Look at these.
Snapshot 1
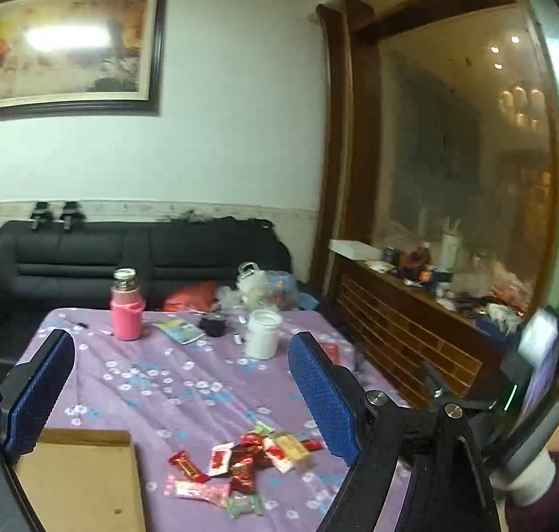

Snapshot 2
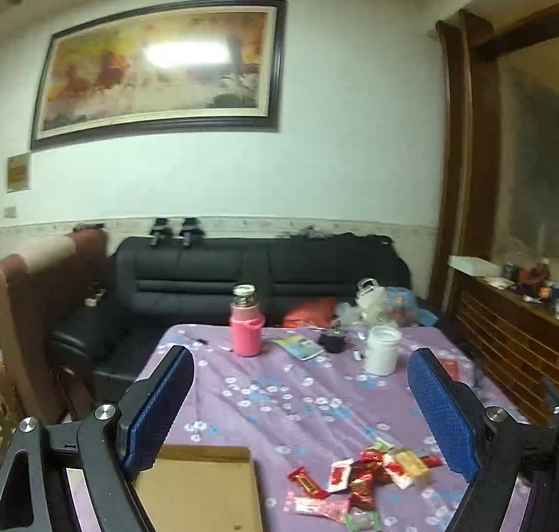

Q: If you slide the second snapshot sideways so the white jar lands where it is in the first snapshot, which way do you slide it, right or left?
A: left
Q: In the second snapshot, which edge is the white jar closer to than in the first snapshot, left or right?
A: right
